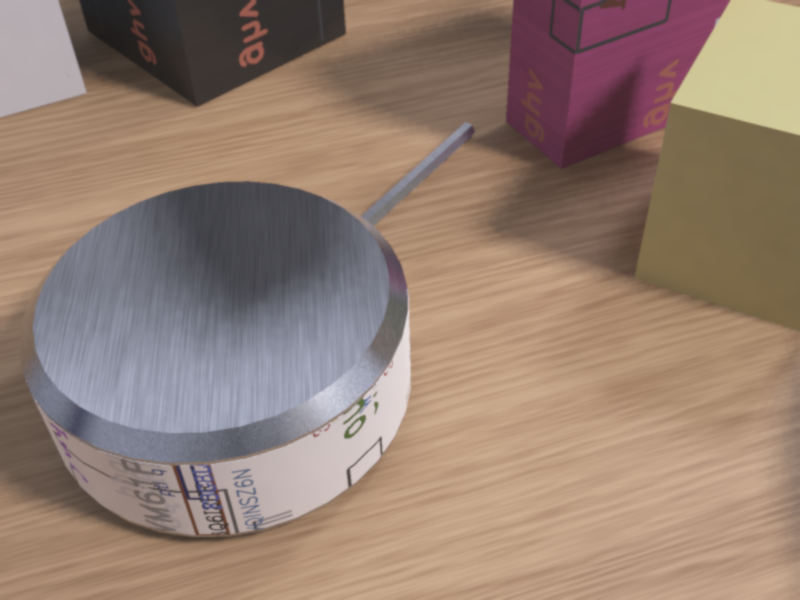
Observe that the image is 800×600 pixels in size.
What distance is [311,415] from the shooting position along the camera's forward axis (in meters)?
0.184

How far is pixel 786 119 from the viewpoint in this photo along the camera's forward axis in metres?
0.210

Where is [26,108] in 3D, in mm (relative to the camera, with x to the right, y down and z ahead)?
(-126, -65, 319)

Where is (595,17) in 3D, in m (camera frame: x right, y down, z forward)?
(0.053, -0.077, 0.255)

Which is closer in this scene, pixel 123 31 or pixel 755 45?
pixel 755 45

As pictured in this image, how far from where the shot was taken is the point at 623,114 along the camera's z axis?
0.942 feet

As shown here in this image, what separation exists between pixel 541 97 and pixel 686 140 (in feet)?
0.235

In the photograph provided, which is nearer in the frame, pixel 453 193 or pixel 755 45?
pixel 755 45

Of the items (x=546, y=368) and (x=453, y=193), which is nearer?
(x=546, y=368)

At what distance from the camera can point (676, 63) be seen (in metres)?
0.285

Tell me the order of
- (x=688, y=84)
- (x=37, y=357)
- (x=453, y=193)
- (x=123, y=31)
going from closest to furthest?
(x=37, y=357) → (x=688, y=84) → (x=453, y=193) → (x=123, y=31)

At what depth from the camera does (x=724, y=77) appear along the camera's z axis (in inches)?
8.75

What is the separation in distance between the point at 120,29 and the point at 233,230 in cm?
14.9

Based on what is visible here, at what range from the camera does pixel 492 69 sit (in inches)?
13.01

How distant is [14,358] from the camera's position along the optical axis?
24.1 cm

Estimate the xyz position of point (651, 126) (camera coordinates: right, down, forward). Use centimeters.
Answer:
(8.0, -5.5, 29.8)

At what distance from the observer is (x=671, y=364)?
0.233m

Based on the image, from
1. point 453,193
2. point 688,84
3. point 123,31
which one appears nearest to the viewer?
point 688,84

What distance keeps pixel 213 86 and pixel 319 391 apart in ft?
0.548

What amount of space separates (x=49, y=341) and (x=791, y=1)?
30.1cm

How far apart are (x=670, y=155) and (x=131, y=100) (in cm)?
18.8

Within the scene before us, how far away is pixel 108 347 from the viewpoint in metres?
0.195
